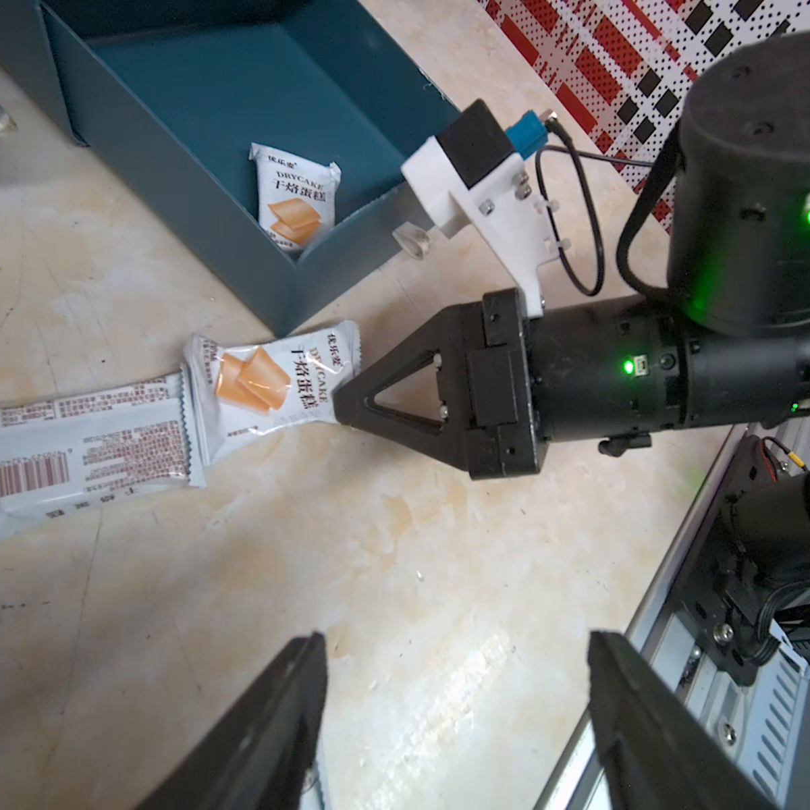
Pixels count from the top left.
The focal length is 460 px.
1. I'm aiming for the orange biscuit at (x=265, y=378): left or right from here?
left
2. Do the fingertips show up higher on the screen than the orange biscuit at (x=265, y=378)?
no
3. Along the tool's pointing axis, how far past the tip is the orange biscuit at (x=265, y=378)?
14.3 centimetres
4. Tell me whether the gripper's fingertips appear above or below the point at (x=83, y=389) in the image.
below
